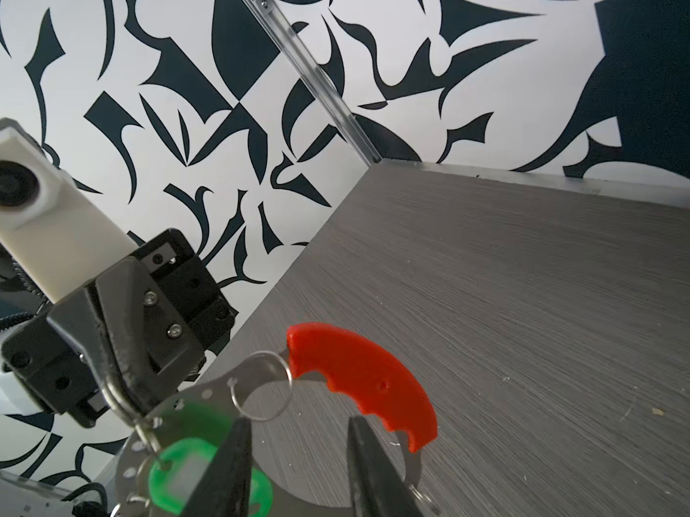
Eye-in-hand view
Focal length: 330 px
**Sorting the image centre and the green key tag at (177, 486) by x descending, which comes first, the centre or the object?**
the centre

**Putting the green key tag at (177, 486) into the spot the curved red segment at (359, 379) currently occupies means moving it which way in the image, right or left?**
right

